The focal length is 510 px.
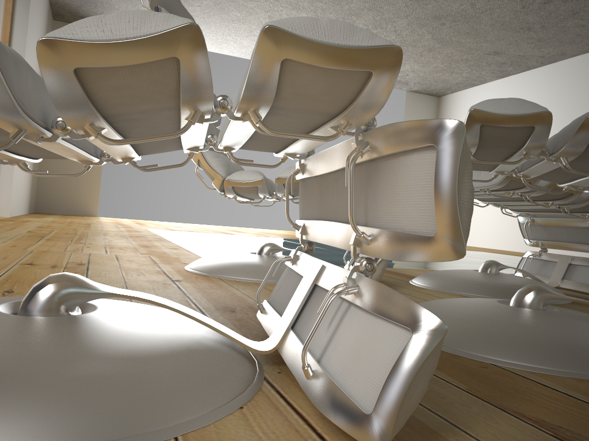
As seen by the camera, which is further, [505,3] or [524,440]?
[505,3]

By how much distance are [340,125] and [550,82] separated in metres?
6.95

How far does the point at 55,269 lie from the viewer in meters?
1.46

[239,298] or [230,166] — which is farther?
[230,166]

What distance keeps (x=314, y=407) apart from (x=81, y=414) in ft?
0.78

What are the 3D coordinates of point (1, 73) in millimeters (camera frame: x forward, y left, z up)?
(385, 221, 99)

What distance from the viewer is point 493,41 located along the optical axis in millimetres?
5929

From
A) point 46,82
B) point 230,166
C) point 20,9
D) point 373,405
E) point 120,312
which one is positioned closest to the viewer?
point 46,82

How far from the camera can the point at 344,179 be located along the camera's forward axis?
0.64 m

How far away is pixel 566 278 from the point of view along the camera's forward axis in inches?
74.8

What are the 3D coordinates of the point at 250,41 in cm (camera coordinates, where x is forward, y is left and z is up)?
(662, 57, 214)

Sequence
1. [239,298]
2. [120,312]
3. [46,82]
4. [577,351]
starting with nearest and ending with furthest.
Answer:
[46,82] → [120,312] → [577,351] → [239,298]

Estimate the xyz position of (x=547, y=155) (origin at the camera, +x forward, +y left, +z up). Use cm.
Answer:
(89, -44, 9)

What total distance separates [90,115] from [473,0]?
5.24 meters

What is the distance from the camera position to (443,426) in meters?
0.53

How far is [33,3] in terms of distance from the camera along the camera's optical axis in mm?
4647

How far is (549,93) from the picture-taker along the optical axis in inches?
257

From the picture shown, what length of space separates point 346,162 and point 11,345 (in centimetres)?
38

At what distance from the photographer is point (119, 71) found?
0.41m

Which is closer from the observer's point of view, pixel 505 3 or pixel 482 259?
pixel 482 259

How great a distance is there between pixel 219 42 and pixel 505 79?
4045mm

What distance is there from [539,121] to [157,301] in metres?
0.62

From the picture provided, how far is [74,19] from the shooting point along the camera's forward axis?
20.9 feet
